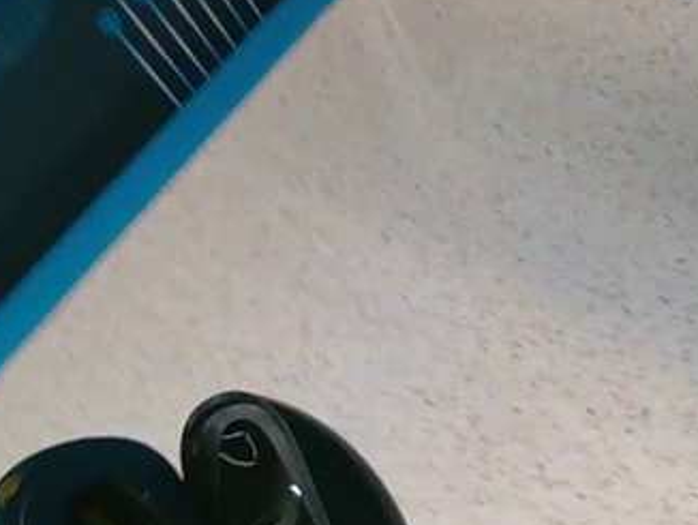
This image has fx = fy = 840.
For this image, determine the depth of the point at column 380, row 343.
I'd estimate 0.502 m.
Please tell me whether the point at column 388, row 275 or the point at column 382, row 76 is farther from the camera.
The more distant is the point at column 382, row 76.
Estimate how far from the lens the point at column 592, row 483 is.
About 0.394 m from the camera.
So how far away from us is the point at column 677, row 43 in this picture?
It's about 0.539 m away.
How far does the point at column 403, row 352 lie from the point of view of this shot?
Maybe 0.491 m.
